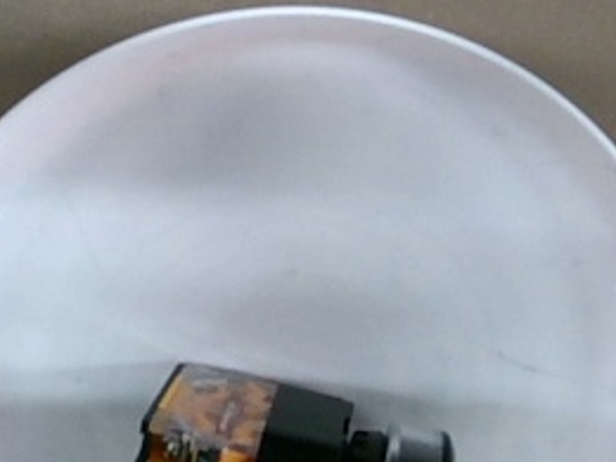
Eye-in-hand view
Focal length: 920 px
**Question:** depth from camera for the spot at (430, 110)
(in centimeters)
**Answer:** I'd say 20.4 centimeters.

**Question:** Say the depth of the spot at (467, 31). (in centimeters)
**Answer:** About 20.3 centimeters from the camera.

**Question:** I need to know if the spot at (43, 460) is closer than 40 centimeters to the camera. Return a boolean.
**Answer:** True

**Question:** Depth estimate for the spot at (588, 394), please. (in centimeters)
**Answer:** Roughly 22.5 centimeters.

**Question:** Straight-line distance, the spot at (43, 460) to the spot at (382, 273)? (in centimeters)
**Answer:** About 9.4 centimeters apart.

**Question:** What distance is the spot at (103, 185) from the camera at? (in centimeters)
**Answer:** Close to 20.5 centimeters.

